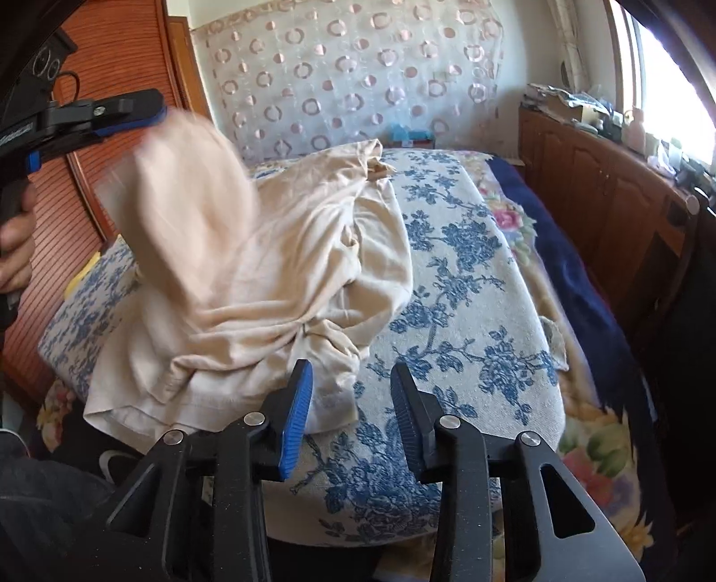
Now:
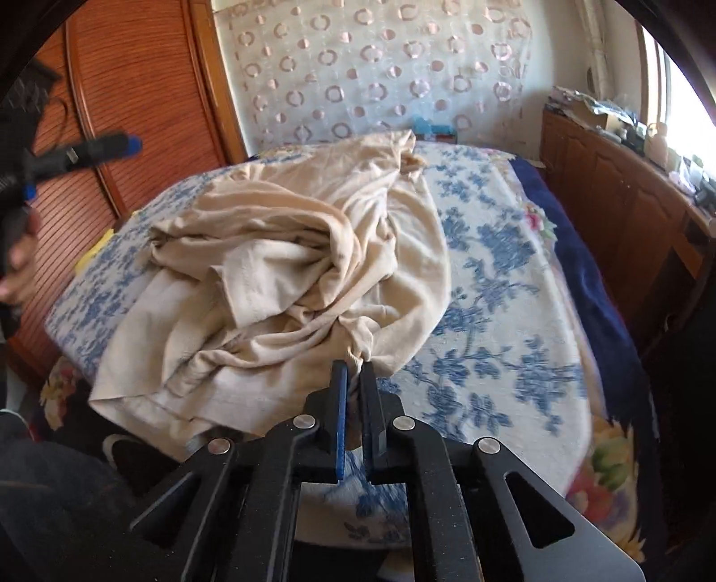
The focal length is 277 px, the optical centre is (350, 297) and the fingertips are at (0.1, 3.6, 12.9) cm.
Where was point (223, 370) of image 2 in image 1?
[196, 374]
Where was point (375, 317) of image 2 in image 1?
[338, 320]
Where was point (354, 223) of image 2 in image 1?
[318, 232]
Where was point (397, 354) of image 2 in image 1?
[361, 353]
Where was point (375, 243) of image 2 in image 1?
[338, 250]
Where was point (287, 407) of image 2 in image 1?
[253, 407]
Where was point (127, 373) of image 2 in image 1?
[115, 385]
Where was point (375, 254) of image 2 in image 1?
[337, 260]
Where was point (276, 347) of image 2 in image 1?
[246, 351]
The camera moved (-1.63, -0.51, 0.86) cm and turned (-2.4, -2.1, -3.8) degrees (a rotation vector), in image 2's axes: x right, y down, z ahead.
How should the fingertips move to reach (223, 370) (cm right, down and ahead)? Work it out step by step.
Match in image 1: (196, 374)
Lens distortion: too large to triangulate
Depth ≈ 13.8 cm
Right of the camera ≈ -7.0 cm
Down from the camera ≈ 4.0 cm
From the fingertips = (right, down, depth) − fingertips = (-7.0, 4.0, 13.8) − (0.1, 3.6, 12.9) = (-7.1, 0.4, 0.9) cm
Would closing now pinch that exact spot? no
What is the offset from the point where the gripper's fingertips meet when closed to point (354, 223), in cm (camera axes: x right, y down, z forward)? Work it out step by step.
Match in image 1: (318, 232)
Lens distortion: small
Without the rotation = (318, 232) rotated by (2.4, 2.1, 3.8) degrees = (333, 218)
Disparity in x = 333 − 354 = -21 px
Pixels from centre = 333 − 350 = -17 px
Depth = (focal length × move right − pixels from centre × move ahead) / disparity = (277 × (-1.63) − (-17) × 0.86) / (-21) = (-451.51 − (-14.62)) / (-21) = -436.89 / (-21) = 20.8 cm
Right of the camera = (x − centre x) × depth / focal length = (354 − 350) × 20.8 / 277 = 0.3 cm
Down from the camera = (y − centre y) × depth / focal length = (223 − 297) × 20.8 / 277 = -5.6 cm
From the fingertips = (right, down, depth) − fingertips = (0.3, -5.6, 20.8) − (0.1, 3.6, 12.9) = (0.2, -9.2, 7.9) cm
Would closing now pinch that exact spot? no
